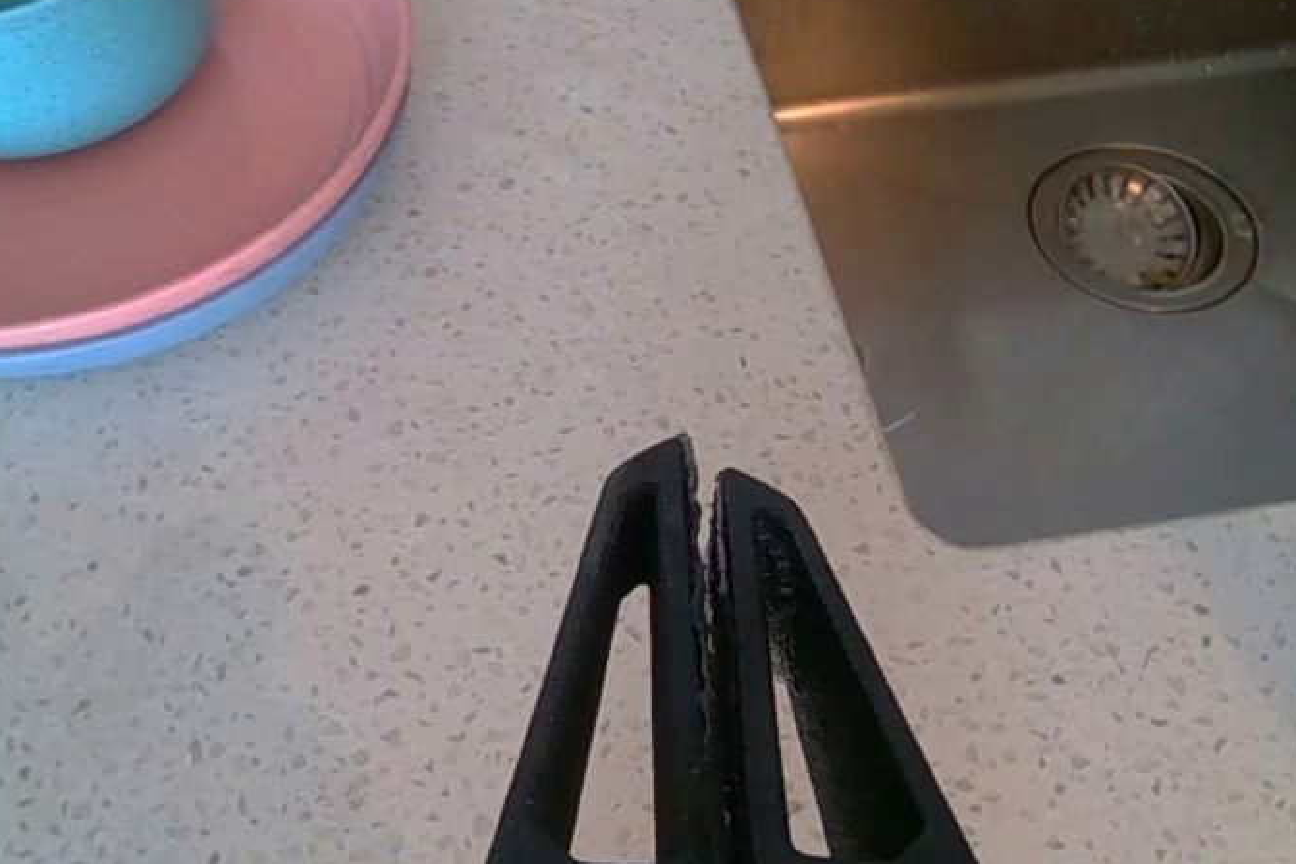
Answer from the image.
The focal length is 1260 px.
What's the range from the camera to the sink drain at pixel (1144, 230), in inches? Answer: 26.0 inches
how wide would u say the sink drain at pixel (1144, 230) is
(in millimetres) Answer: 120 millimetres
